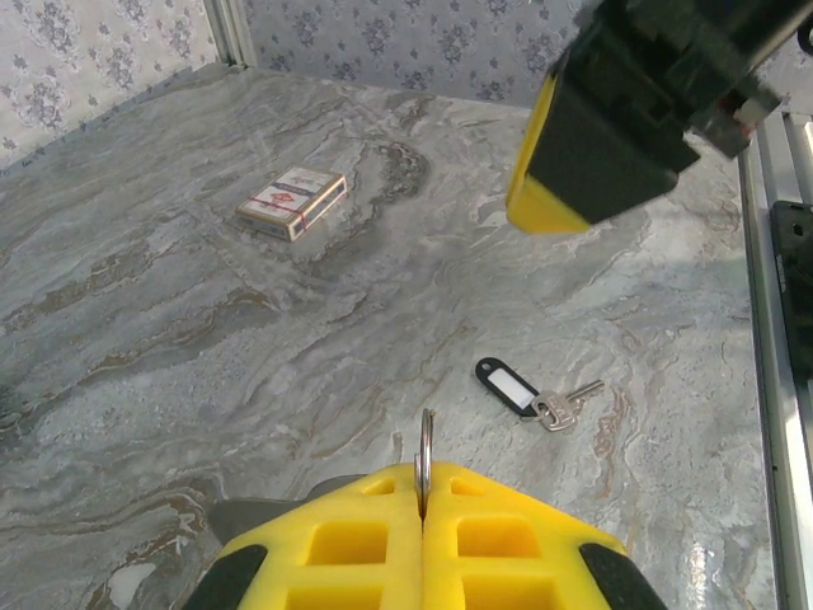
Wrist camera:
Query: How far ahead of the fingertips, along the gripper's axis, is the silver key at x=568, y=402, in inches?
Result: about 7.2 inches
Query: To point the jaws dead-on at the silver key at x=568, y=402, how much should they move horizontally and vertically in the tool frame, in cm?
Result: right 9.3 centimeters and down 11.5 centimeters
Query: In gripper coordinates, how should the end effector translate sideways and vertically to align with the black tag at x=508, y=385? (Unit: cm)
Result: right 5.7 centimeters and down 10.9 centimeters
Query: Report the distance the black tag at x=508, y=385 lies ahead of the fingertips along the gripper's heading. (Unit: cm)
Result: about 19.4 centimeters
